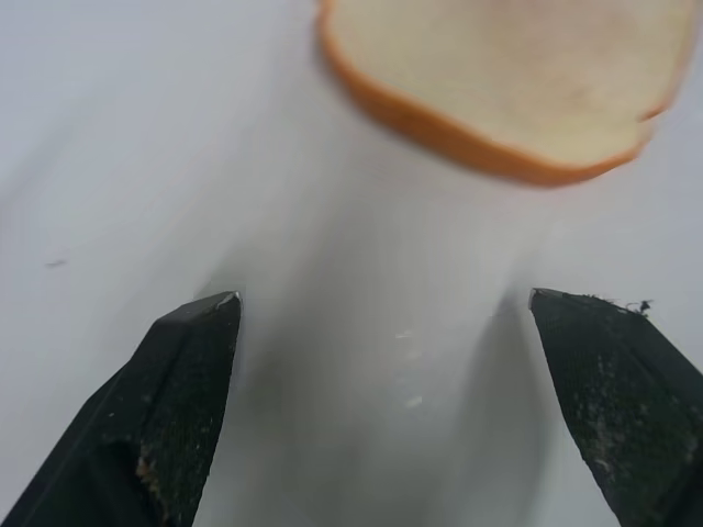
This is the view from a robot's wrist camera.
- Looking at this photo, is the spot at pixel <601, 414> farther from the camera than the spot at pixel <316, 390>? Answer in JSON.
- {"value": false}
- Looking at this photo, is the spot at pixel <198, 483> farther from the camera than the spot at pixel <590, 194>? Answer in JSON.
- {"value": false}
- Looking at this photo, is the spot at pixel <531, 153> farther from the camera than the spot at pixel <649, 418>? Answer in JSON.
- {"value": true}
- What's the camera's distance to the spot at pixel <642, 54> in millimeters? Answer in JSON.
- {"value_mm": 121}
